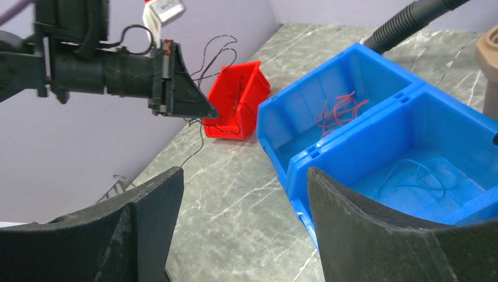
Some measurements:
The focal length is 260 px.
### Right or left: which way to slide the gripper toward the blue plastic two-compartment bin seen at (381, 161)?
I'd say right.

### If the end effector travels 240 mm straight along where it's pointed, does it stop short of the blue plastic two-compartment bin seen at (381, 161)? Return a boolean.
False

